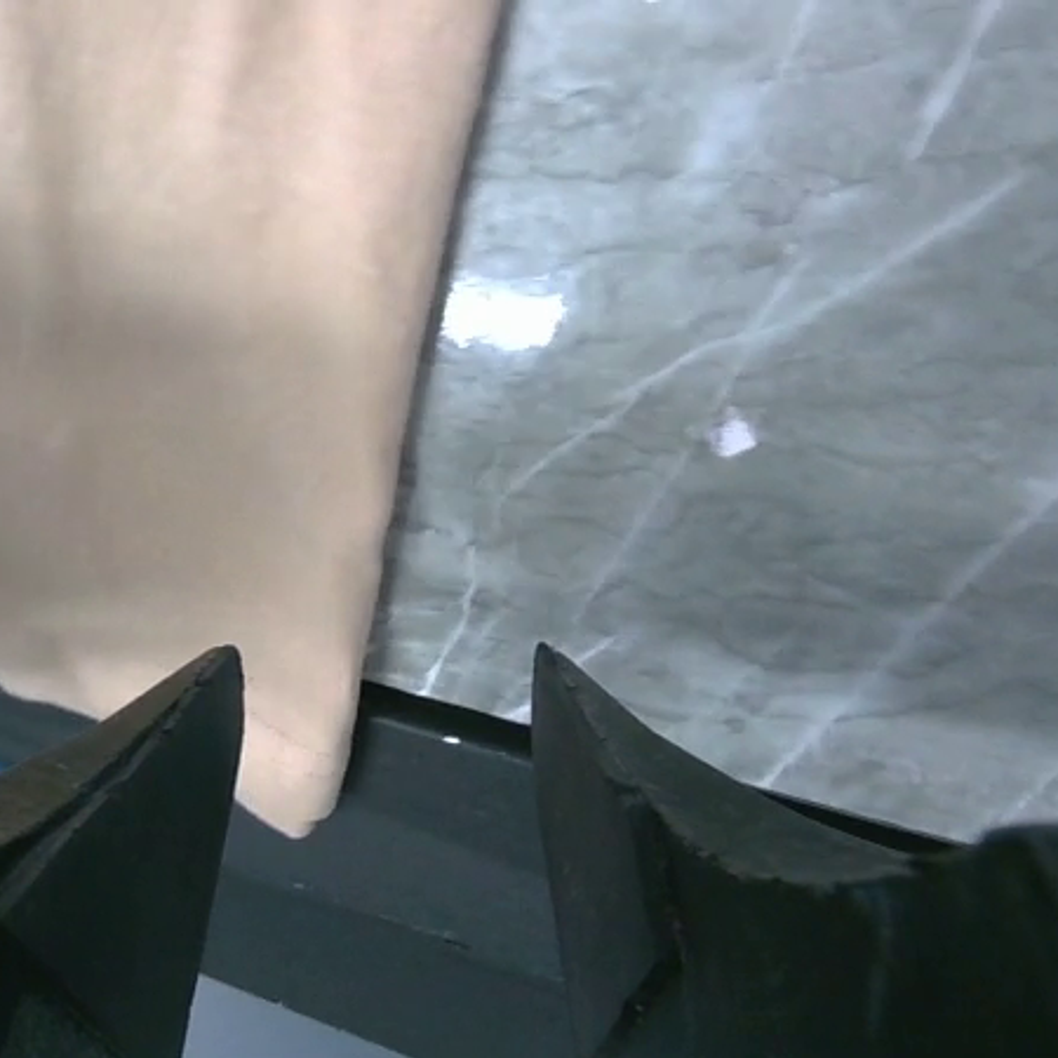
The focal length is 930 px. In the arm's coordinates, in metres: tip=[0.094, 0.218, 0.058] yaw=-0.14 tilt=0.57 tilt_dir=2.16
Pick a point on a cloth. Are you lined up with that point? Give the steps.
Cloth: pixel (34, 288)
Where the gripper would land: (489, 549)
Gap right in the image ≈ -0.109 m
Gap up in the image ≈ 0.046 m
Image right, in the arm's axes = (cos(yaw), sin(yaw)) = (cos(-0.14), sin(-0.14)) = (0.990, -0.140)
Image up, in the arm's axes = (-sin(yaw), cos(yaw)) = (0.140, 0.990)
Move = gap right × image right + gap up × image up = -0.109 × (0.990, -0.140) + 0.046 × (0.140, 0.990) = (-0.101, 0.061) m
New position = tip + move = (0.094, 0.218) + (-0.101, 0.061) = (-0.007, 0.279) m
Distance to move = √((-0.101)² + 0.061²) = 0.118 m
Lined up (within 0.02 m)? 0.118 ≥ 0.02, so no
